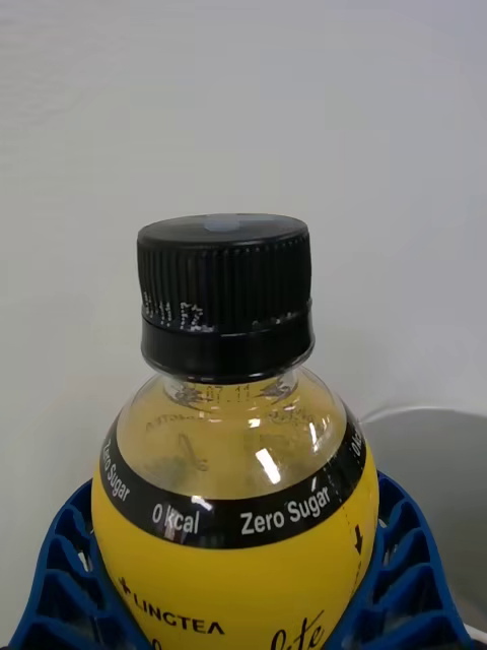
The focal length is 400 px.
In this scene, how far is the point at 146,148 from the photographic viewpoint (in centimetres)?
20.9

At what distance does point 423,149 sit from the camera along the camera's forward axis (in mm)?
314

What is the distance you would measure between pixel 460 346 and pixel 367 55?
0.304m

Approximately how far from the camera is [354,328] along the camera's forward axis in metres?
0.323

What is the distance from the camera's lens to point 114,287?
220 mm

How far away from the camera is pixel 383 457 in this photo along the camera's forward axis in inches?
14.89

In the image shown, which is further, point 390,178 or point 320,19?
point 390,178

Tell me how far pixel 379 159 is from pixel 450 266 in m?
0.151

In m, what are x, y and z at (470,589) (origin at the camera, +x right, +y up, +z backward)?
(0.234, -0.269, -0.406)

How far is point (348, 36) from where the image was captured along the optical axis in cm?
24.4

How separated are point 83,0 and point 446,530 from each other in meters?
0.506

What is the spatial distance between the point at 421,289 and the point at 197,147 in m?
0.248

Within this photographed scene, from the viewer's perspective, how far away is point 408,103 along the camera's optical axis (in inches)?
11.43

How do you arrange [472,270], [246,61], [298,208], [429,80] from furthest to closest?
[472,270], [429,80], [298,208], [246,61]

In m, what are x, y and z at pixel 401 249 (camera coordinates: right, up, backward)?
(0.132, 0.065, -0.330)

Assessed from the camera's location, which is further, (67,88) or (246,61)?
(246,61)

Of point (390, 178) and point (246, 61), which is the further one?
point (390, 178)

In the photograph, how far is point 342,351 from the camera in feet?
1.058

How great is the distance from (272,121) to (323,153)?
0.141 feet

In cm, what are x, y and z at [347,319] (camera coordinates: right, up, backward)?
(8.3, 0.6, -31.4)

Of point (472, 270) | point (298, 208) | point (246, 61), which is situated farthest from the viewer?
point (472, 270)

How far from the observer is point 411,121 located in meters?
0.297

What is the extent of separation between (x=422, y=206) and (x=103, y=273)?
26.5 centimetres
